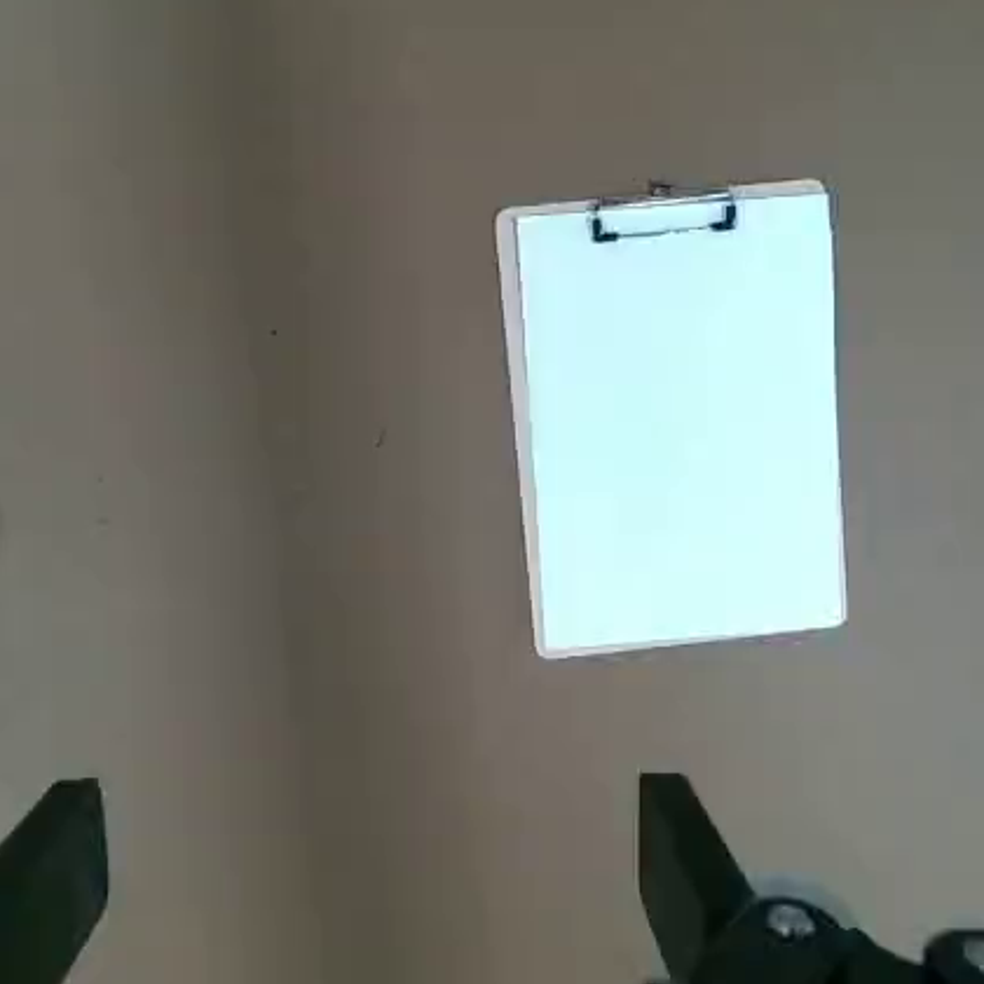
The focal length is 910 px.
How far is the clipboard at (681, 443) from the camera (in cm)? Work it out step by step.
Actual size ≈ 31.3 cm
Opposite edges: (660, 183), (698, 640)
Size in the image = sqrt((698 - 660)^2 + (640 - 183)^2) = 459 px
Depth = focal length * actual size / size in the image = 910 * 31.3 / 459 = 62.1 cm
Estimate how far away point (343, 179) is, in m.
0.594
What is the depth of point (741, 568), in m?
0.625
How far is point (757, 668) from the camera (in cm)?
63.6
